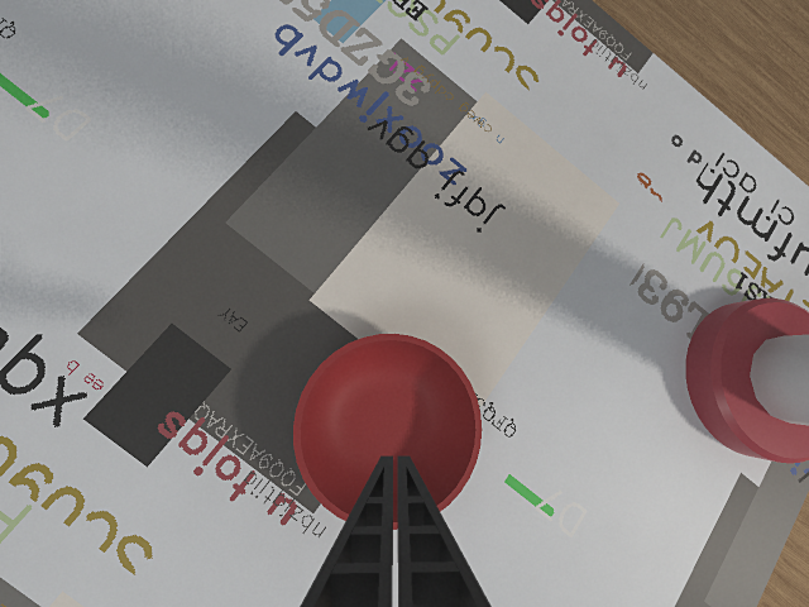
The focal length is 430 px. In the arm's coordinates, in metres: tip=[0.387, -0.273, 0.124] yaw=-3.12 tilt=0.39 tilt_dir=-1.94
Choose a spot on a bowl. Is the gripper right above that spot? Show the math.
Bowl: at (386, 417)
Where the gripper would land: (363, 423)
Gap right in the image ≈ 0.011 m
Gap up in the image ≈ 0.002 m
Image right, in the arm's axes = (cos(yaw), sin(yaw)) = (cos(-3.12), sin(-3.12)) = (-1.000, -0.022)
Image up, in the arm's axes = (-sin(yaw), cos(yaw)) = (0.022, -1.000)
Move = gap right × image right + gap up × image up = 0.011 × (-1.000, -0.022) + 0.002 × (0.022, -1.000) = (-0.011, -0.002) m
Target = tip + move = (0.387, -0.273) + (-0.011, -0.002) = (0.376, -0.275) m
Distance to move = √((-0.011)² + (-0.002)²) = 0.011 m
Lined up (within 0.02 m)? 0.011 < 0.02, so yes
